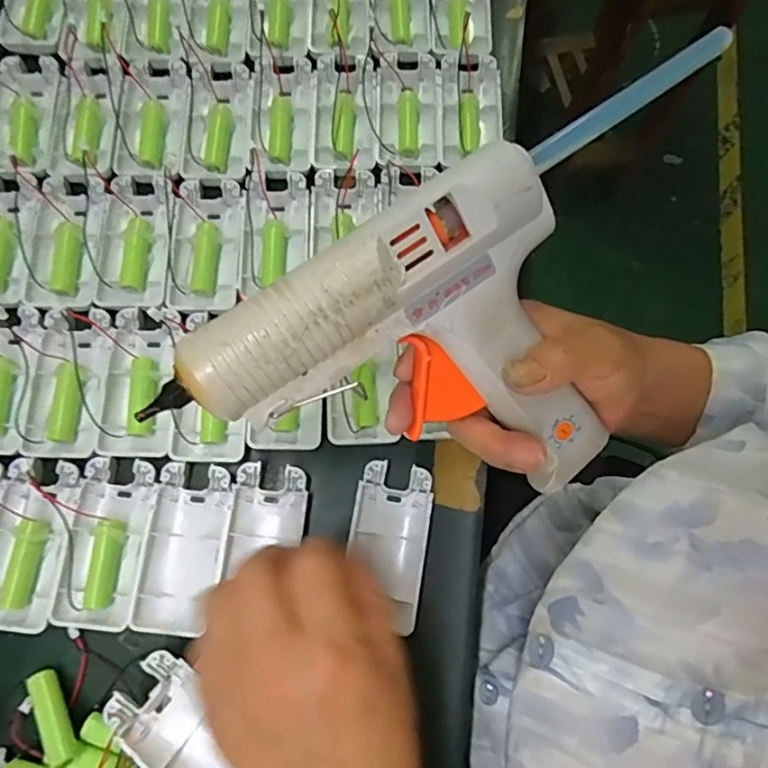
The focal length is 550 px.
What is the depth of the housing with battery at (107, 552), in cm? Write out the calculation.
Edges: (136, 460), (99, 631)
True size ~ 10.3 cm
Apparent size = sqrt((136 - 99)**2 + (631 - 460)**2) = 175 px
Depth = focal length * true size / apparent size = 550 * 10.3 / 175 = 32.4 cm
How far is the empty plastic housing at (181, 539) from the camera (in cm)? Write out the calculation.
Edges: (210, 465), (178, 636)
True size ~ 10.3 cm
Apparent size = sqrt((210 - 178)**2 + (636 - 465)**2) = 174 px
Depth = focal length * true size / apparent size = 550 * 10.3 / 174 = 32.6 cm
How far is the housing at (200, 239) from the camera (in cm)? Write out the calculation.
Edges: (224, 180), (213, 313)
True size ~ 9.0 cm
Apparent size = sqrt((224 - 213)**2 + (313 - 180)**2) = 133 px
Depth = focal length * true size / apparent size = 550 * 9.0 / 133 = 37.2 cm
